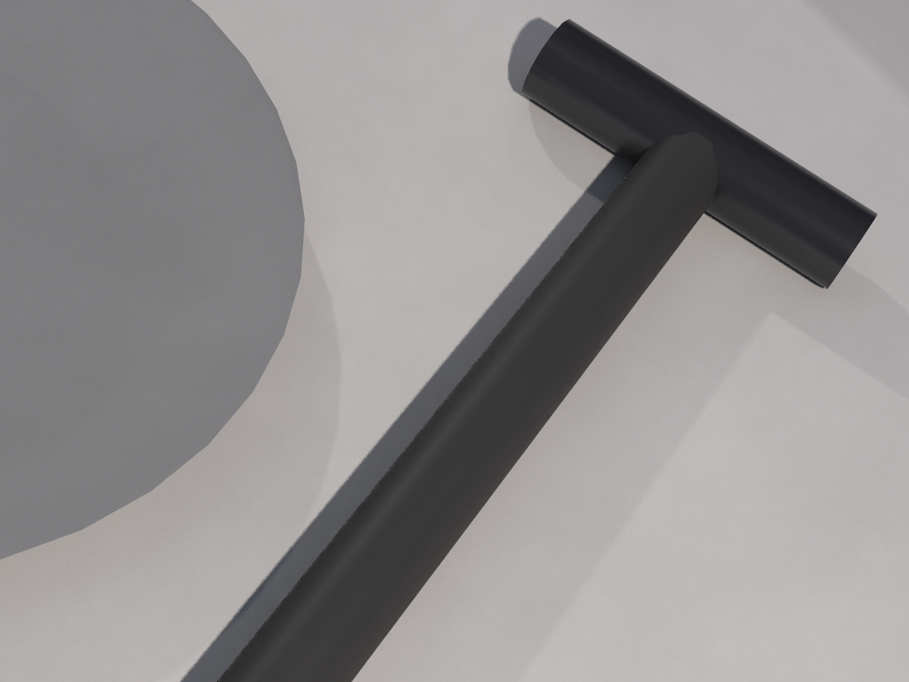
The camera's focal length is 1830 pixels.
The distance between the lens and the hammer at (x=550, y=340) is 19 in.
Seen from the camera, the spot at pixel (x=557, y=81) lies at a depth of 22 in.
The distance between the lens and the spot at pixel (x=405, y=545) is 17 in.
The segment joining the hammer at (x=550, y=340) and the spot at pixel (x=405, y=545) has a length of 3 in.
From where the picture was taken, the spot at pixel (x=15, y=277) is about 19 in away.
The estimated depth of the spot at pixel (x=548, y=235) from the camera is 21 in.
